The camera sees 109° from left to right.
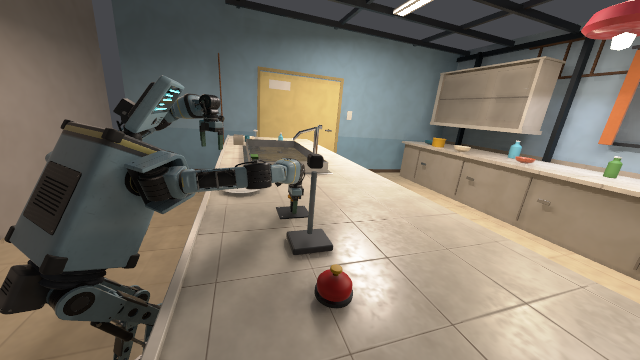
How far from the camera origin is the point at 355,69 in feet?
17.146

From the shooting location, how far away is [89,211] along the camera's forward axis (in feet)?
2.347

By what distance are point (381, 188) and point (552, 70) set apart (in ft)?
14.487

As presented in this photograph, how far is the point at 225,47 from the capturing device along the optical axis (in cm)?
433.2

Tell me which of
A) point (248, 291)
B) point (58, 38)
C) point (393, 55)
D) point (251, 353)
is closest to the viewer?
point (251, 353)

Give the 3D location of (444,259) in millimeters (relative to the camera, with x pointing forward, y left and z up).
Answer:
(906, -487, -311)

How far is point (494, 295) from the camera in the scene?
2.411ft

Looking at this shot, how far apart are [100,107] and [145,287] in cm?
366.0

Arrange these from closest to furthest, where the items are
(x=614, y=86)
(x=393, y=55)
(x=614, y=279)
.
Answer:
1. (x=614, y=279)
2. (x=614, y=86)
3. (x=393, y=55)

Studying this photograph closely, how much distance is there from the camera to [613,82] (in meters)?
3.534

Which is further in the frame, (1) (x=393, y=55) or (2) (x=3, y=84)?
(1) (x=393, y=55)

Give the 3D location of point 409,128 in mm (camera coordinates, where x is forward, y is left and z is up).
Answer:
(6139, -2373, 1366)

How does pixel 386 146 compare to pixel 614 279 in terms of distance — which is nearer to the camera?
pixel 614 279

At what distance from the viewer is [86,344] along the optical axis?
135.3cm

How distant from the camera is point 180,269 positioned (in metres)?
0.708

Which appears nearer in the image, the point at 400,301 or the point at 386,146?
the point at 400,301

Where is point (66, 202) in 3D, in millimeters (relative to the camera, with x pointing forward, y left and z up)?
(705, 772, -68)

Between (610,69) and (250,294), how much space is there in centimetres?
585.7

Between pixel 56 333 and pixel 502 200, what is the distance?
16.614 ft

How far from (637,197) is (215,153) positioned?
19.788ft

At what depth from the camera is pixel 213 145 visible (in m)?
4.750

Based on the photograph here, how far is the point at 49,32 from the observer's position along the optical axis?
2.810 m

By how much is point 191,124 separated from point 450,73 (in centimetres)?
578.3
